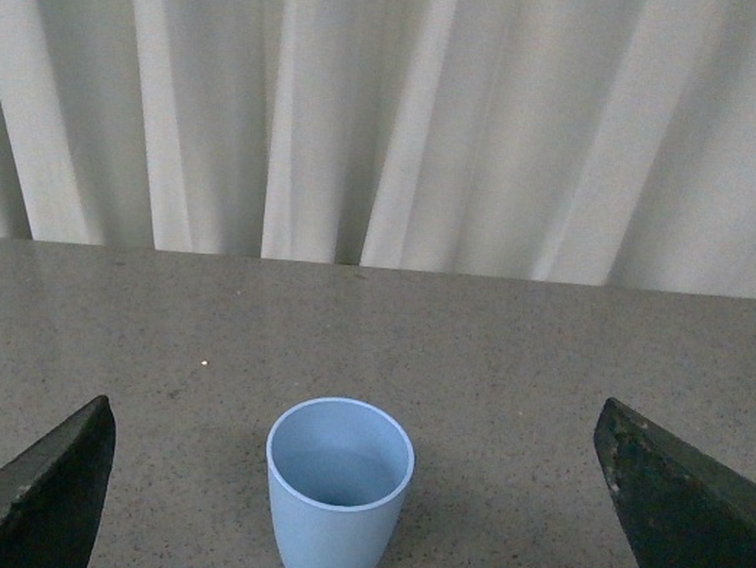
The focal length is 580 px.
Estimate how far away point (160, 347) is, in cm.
54.9
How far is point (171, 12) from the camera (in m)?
0.522
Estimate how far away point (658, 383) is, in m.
0.523
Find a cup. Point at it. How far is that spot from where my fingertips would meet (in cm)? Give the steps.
Where the fingertips would meet: pixel (347, 419), depth ≈ 10.2 cm
Cup: pixel (341, 458), depth ≈ 36.2 cm
Ahead = object depth - fingertip depth = 36.2 - 10.2 = 26.0 cm
Right of the fingertips ≈ 1.9 cm
Down from the fingertips ≈ 8.0 cm
Total distance = √(ahead² + right² + down²) = √(26.0² + 1.9² + 8.0²) = 27.3 cm
